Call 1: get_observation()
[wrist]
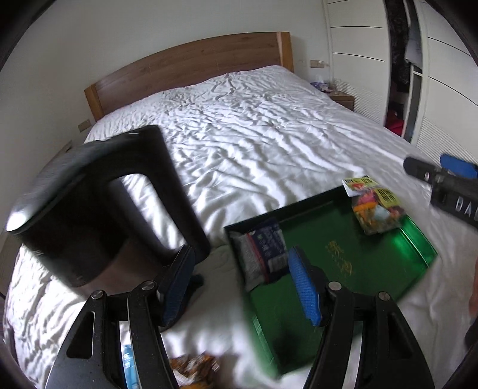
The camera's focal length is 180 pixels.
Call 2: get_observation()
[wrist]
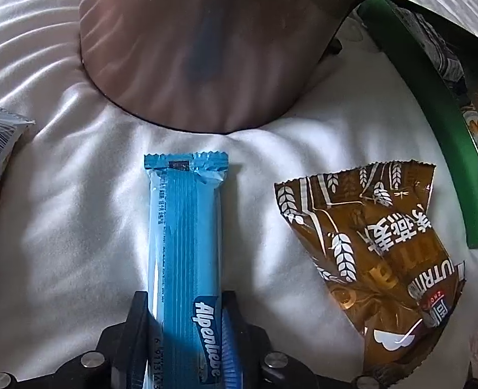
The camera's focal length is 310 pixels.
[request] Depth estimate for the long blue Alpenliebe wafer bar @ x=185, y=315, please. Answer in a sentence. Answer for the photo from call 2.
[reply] The camera is 3.9in from the long blue Alpenliebe wafer bar @ x=185, y=315.
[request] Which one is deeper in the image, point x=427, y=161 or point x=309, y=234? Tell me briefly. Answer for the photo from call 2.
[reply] Point x=427, y=161, I'd say.
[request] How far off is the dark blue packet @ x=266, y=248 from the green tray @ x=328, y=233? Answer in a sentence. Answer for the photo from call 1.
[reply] That's roughly 4.4in.
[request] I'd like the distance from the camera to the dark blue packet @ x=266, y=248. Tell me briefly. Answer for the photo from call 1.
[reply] Close to 9.1in.
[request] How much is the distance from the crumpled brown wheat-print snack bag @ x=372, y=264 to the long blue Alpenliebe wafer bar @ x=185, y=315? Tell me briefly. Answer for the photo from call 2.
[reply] ~2.8in
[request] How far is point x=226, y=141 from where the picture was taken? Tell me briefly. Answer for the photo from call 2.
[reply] Around 5.9in.
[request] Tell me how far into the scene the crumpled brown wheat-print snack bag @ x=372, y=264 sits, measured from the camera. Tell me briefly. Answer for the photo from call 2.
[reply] Close to 4.3in.
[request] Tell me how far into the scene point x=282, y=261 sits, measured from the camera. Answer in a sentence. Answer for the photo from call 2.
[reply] Point x=282, y=261 sits about 4.9in away.
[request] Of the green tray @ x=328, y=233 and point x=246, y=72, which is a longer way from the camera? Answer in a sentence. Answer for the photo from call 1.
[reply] The farther one is point x=246, y=72.
